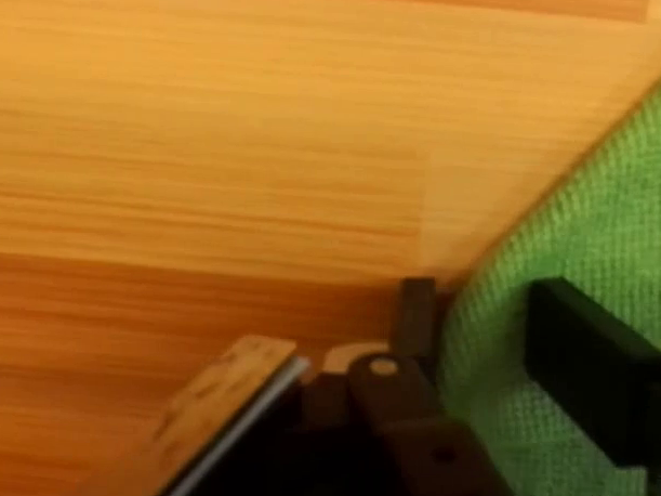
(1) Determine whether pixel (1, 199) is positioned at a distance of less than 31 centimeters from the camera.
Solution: Yes
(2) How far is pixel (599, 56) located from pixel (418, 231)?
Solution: 5.1 centimeters
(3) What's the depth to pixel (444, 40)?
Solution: 16.0 centimeters
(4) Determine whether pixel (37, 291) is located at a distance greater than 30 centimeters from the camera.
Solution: No
